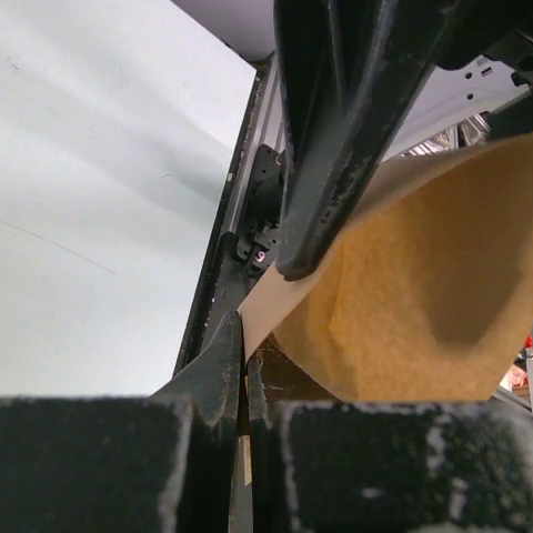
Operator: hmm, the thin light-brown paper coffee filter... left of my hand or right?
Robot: Right.
